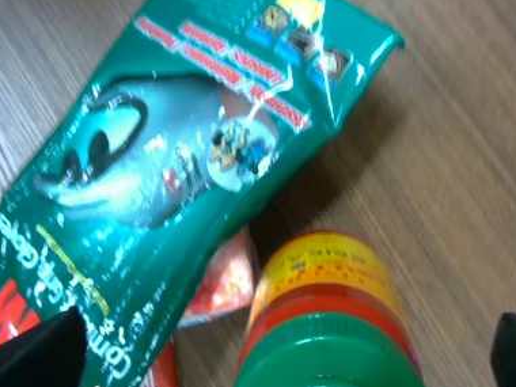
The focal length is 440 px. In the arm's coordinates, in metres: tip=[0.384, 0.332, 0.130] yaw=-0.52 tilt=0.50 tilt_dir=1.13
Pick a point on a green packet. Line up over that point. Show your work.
Green packet: at (243, 60)
Where the gripper would land: (293, 306)
Gap right in the picture ≈ -0.026 m
Gap up in the picture ≈ 0.094 m
Picture right, in the arm's axes = (cos(yaw), sin(yaw)) = (cos(-0.52), sin(-0.52)) = (0.868, -0.497)
Picture up, in the arm's axes = (-sin(yaw), cos(yaw)) = (0.497, 0.868)
Move = gap right × picture right + gap up × picture up = -0.026 × (0.868, -0.497) + 0.094 × (0.497, 0.868) = (0.024, 0.095) m
New position = tip + move = (0.384, 0.332) + (0.024, 0.095) = (0.408, 0.427) m
Distance to move = √(0.024² + 0.095²) = 0.098 m
Lined up before moving (within 0.02 m)? 0.098 ≥ 0.02, so no
